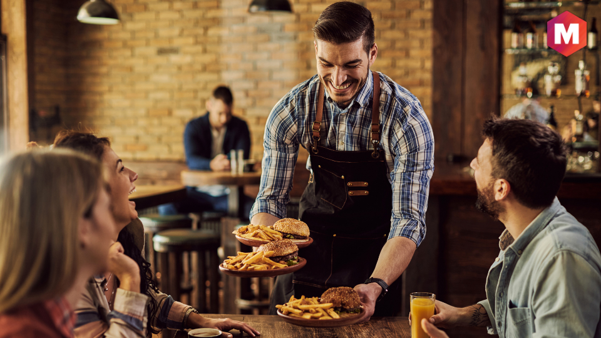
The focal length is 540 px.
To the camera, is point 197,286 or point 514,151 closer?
point 514,151

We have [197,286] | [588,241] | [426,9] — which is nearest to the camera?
[588,241]

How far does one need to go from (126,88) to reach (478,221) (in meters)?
4.89

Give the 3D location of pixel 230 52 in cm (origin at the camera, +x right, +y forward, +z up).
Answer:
(-83, 629, 136)

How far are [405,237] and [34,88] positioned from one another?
576 centimetres

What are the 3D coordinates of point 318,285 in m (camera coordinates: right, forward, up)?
(0.07, 2.13, -0.46)

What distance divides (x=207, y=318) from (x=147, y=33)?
550 cm

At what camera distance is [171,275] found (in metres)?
3.77

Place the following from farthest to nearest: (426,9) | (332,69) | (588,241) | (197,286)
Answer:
1. (426,9)
2. (197,286)
3. (332,69)
4. (588,241)

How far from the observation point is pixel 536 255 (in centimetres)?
142

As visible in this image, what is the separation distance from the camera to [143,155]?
6.68 meters

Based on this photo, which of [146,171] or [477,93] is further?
[146,171]

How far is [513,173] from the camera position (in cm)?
150

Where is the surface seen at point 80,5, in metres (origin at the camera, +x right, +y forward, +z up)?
(-2.73, 6.65, 2.02)

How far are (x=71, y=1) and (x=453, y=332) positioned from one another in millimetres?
5915

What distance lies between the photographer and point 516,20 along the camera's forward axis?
4383 millimetres

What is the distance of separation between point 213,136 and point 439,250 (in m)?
2.82

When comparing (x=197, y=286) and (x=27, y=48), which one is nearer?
(x=197, y=286)

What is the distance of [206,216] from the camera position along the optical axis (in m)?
4.98

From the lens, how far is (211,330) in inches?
60.2

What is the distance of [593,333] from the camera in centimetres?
127

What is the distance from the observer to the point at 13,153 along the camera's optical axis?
910mm

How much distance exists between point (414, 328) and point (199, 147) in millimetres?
3960
